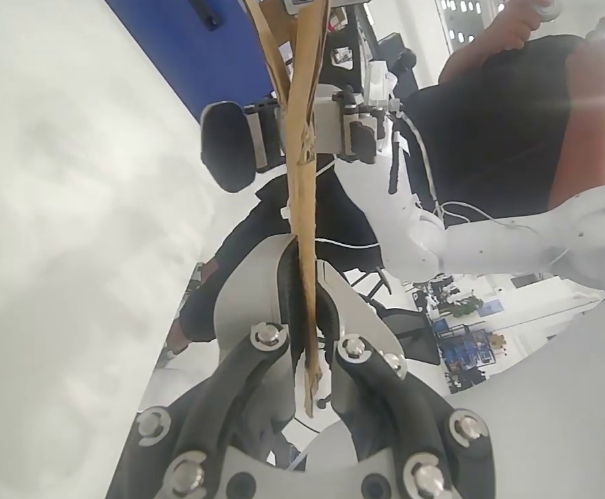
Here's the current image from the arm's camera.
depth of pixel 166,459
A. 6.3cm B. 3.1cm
A

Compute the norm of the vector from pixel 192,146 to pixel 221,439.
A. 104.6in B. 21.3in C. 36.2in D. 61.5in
B

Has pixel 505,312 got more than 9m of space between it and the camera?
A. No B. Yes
A

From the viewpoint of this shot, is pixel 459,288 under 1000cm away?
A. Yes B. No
A

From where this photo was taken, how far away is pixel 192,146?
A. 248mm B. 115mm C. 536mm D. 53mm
C

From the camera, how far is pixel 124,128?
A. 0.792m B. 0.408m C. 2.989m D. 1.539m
B

